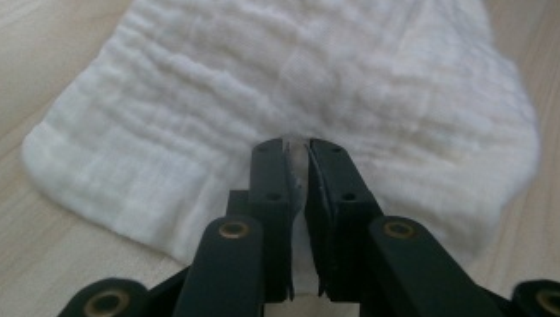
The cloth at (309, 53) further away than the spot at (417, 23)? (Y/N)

N

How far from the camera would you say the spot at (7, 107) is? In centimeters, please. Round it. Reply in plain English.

From the lens, the spot at (7, 107) is about 11cm away.

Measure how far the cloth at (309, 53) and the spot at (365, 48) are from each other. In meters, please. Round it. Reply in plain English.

The estimated distance from the spot at (365, 48) to the cloth at (309, 53) is 0.02m.

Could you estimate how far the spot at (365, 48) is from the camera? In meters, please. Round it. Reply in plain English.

Seen from the camera, the spot at (365, 48) lies at a depth of 0.13m.

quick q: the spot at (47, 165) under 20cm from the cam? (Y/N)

Y

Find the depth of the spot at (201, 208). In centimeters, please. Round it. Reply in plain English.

From the viewpoint of this photo, the spot at (201, 208) is 9cm away.

